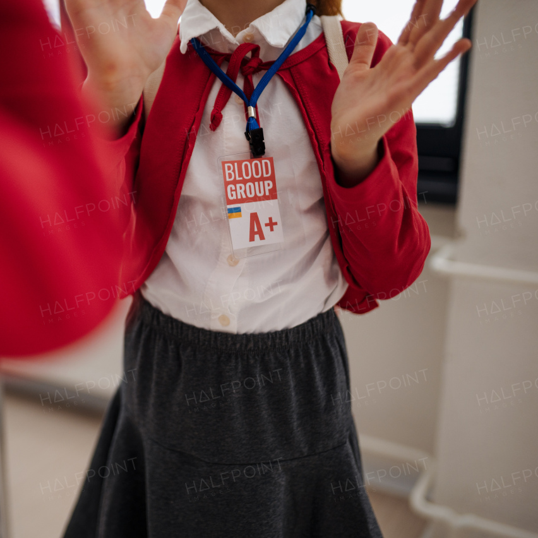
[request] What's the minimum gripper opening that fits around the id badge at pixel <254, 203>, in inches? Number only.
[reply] 2.2
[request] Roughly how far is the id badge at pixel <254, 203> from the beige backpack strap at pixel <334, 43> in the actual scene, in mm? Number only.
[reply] 183
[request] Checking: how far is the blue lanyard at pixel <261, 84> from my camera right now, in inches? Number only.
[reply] 25.9
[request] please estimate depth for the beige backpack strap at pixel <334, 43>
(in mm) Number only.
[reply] 690
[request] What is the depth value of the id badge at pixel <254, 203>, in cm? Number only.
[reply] 66.6
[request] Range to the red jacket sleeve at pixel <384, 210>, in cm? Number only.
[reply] 61.7
